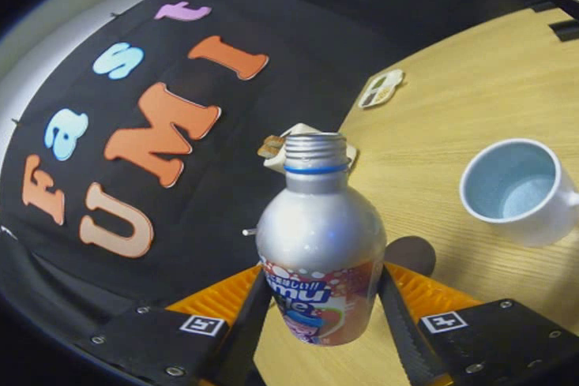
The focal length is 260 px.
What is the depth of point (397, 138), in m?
0.390
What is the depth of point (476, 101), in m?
0.269
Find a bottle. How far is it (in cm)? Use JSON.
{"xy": [321, 233], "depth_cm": 10.0}
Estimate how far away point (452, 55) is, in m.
0.358
